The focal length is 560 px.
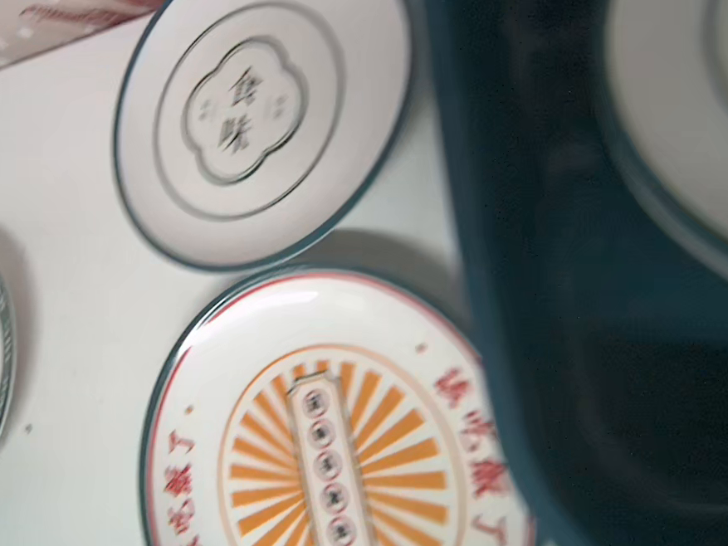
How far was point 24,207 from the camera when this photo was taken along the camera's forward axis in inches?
14.02

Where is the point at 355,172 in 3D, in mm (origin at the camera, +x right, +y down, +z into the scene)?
(-7, -43, 263)

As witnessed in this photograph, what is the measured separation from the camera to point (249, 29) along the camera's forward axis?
0.31 meters

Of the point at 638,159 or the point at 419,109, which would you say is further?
the point at 419,109

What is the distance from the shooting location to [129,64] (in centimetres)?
31.9

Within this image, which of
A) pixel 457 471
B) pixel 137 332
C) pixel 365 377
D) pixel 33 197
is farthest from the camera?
pixel 33 197

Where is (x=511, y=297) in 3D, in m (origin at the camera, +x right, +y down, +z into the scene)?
(0.042, 0.007, 0.186)

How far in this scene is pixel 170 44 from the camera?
1.053 ft

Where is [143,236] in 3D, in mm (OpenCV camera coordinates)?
(-122, -19, 291)

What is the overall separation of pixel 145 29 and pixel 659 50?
0.26m

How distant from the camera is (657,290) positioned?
225 mm

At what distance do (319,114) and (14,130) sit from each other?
0.843ft

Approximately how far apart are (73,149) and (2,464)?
0.663ft

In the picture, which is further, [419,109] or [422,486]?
[419,109]

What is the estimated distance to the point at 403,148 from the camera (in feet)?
0.90

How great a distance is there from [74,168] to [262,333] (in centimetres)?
18.9

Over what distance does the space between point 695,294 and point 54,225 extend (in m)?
0.34

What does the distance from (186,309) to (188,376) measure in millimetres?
39

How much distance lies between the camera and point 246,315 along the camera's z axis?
0.884ft

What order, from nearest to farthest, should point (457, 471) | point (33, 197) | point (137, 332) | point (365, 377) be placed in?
point (457, 471) → point (365, 377) → point (137, 332) → point (33, 197)

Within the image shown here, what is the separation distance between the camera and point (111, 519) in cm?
28.6

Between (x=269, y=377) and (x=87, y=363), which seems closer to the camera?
(x=269, y=377)

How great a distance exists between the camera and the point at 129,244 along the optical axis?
31.8cm
